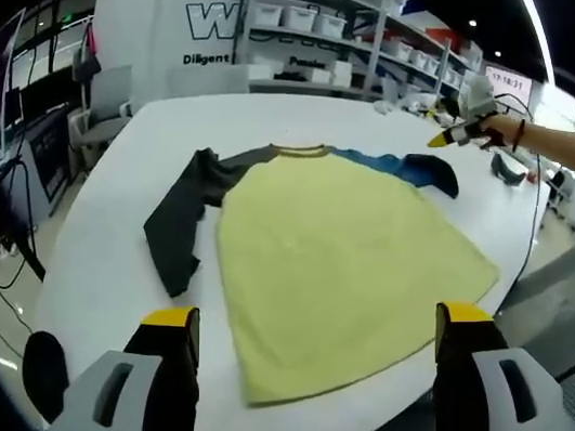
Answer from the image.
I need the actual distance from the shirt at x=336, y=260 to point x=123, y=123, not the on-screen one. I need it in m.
2.01
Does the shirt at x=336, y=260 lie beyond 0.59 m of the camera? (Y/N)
N
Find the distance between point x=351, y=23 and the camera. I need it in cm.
223
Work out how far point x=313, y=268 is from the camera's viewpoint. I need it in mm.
240
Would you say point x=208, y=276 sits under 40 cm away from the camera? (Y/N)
Y
